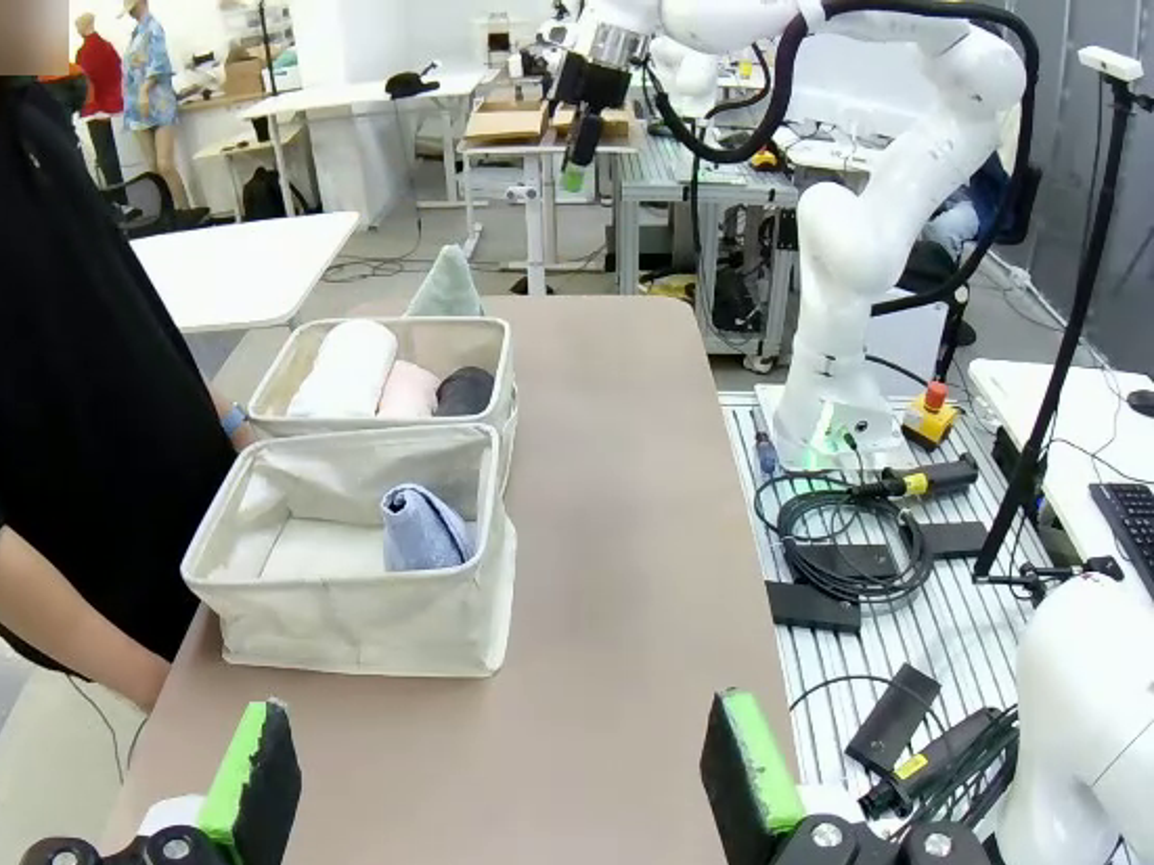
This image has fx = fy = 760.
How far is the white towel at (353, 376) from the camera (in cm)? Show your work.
Physical size ≈ 8.5 cm
Opposite edges: (315, 363), (382, 387)
Size in the image = sqrt((382 - 315)^2 + (387 - 363)^2) = 71 px
Distance = focal length * physical size / size in the image = 760 * 8.5 / 71 = 91.0 cm
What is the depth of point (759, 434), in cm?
115.3
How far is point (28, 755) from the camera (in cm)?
163.0
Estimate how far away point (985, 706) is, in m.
0.71
